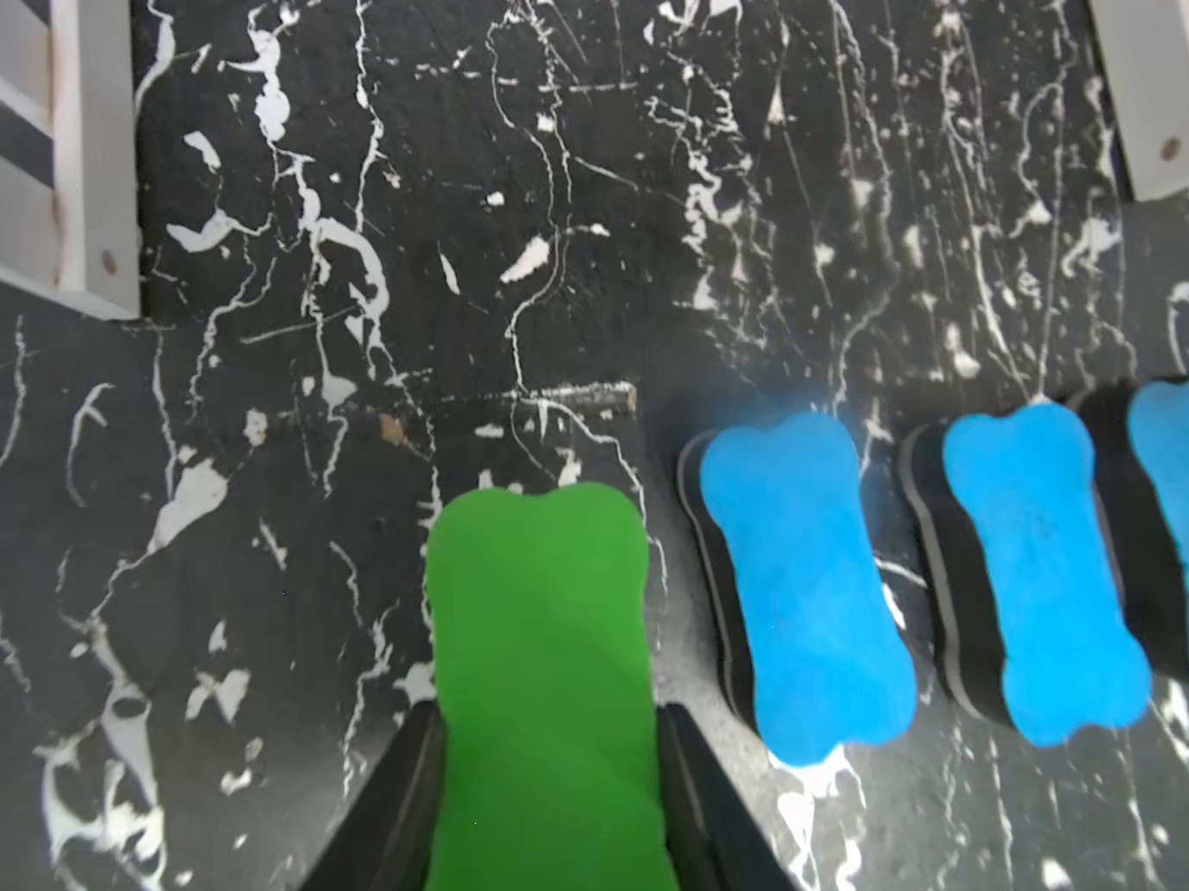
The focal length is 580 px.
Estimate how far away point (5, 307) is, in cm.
13.9
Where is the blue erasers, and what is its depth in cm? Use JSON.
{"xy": [805, 583], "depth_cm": 13.1}
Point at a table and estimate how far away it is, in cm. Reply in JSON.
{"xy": [372, 168], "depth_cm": 14.9}
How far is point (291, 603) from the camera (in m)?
0.138
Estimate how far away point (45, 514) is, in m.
0.135
